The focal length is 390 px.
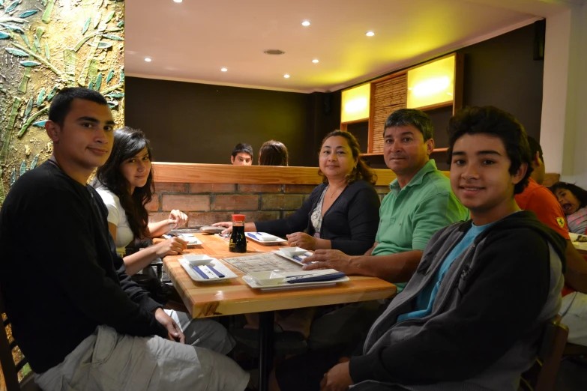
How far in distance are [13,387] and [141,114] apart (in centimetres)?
666

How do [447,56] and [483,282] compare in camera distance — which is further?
[447,56]

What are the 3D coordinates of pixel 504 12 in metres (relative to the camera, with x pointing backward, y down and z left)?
(-3.94, -1.84, -2.11)

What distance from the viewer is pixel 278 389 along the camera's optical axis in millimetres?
1459

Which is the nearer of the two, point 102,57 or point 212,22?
point 102,57

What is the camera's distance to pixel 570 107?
367 centimetres

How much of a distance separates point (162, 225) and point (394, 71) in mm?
5010

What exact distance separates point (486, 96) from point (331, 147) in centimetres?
317

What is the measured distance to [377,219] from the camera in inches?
85.0

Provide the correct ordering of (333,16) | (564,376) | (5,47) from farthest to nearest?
(333,16), (564,376), (5,47)

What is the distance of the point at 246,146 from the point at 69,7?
3.18 metres

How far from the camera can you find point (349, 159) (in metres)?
2.34

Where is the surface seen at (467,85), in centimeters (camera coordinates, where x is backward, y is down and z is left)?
(-490, -138, -217)

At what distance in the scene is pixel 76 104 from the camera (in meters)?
1.30

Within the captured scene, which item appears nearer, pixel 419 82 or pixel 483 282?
pixel 483 282

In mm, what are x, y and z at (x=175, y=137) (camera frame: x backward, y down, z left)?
(-7297, -1079, 2185)

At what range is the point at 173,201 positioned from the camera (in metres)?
2.51

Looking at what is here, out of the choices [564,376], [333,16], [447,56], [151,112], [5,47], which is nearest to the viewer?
[5,47]

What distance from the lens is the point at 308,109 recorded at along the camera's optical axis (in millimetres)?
8219

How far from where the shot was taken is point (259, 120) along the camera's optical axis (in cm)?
788

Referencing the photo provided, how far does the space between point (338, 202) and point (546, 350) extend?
1412 millimetres

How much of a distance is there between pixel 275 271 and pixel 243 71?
574cm

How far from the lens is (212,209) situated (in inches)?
102
